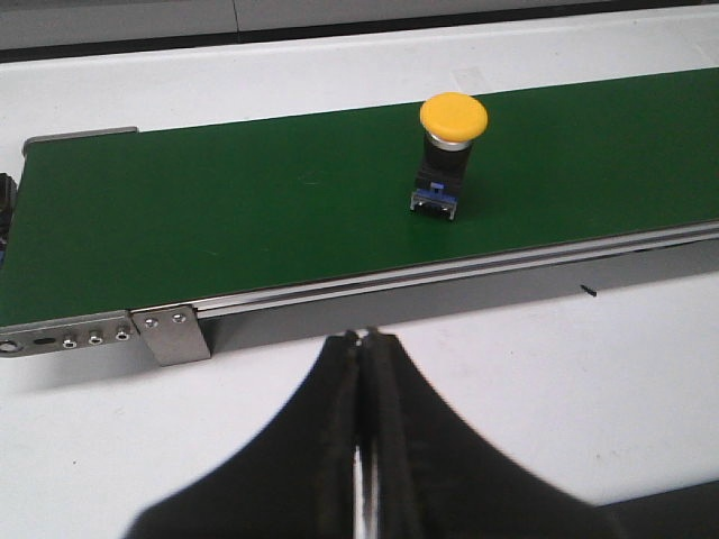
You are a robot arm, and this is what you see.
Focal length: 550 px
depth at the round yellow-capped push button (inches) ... 12
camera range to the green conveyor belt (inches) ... 14
